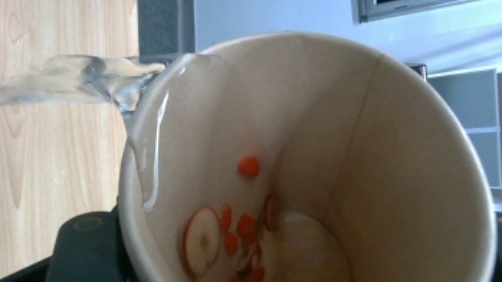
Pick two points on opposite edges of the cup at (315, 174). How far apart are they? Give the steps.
Actual size ~ 7.8 cm
Edge pixels: (121, 174), (484, 174)
Size in the image = 484 - 121 = 363 px
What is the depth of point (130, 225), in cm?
6.2
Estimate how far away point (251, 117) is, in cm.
10.9
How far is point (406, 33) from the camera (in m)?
1.253
